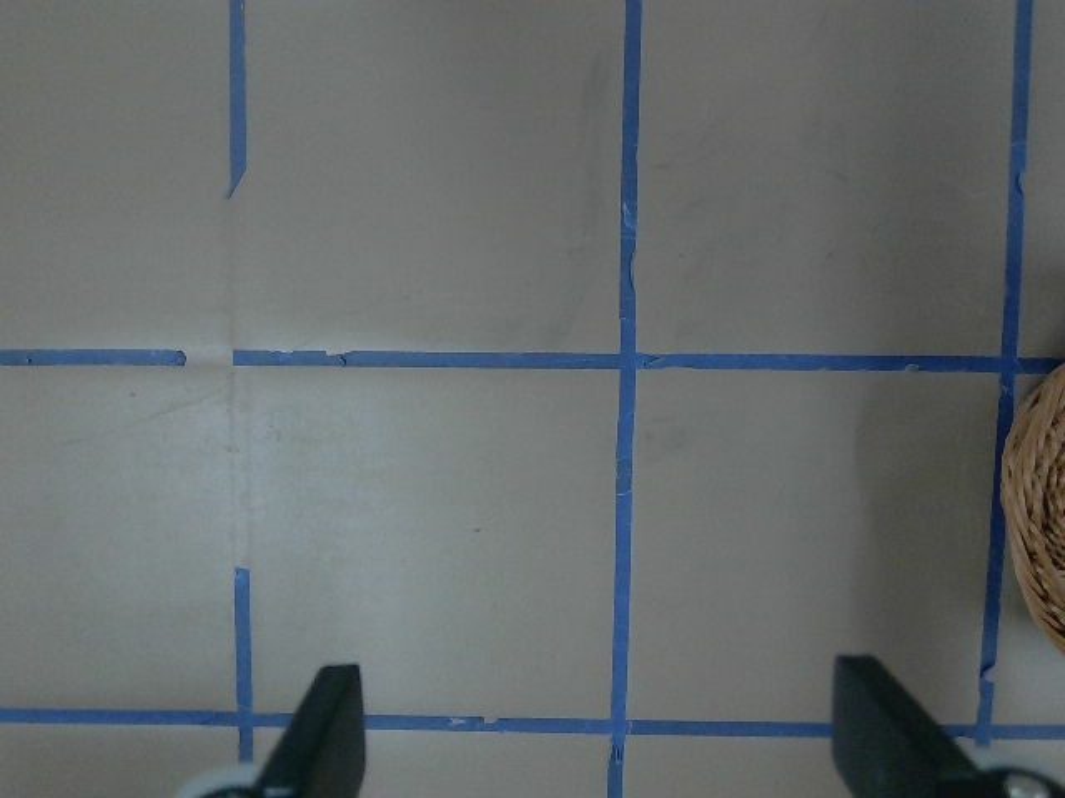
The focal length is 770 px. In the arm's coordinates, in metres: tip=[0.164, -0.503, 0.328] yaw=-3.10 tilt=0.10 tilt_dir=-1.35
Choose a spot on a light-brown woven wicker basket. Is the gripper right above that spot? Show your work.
Light-brown woven wicker basket: pixel (1034, 458)
Where the gripper would land: (566, 482)
Offset right in the image: about 0.248 m
Offset up in the image: about 0.016 m
Image right, in the arm's axes = (cos(yaw), sin(yaw)) = (cos(-3.10), sin(-3.10)) = (-0.999, -0.042)
Image up, in the arm's axes = (-sin(yaw), cos(yaw)) = (0.042, -0.999)
Move = offset right * image right + offset up * image up = 0.248 * (-0.999, -0.042) + 0.016 * (0.042, -0.999) = (-0.247, -0.026) m
New position = tip + move = (0.164, -0.503) + (-0.247, -0.026) = (-0.083, -0.529) m
Distance to move = sqrt((-0.247)^2 + (-0.026)^2) = 0.248 m
Lined up (within 0.02 m)? 0.248 >= 0.02, so no
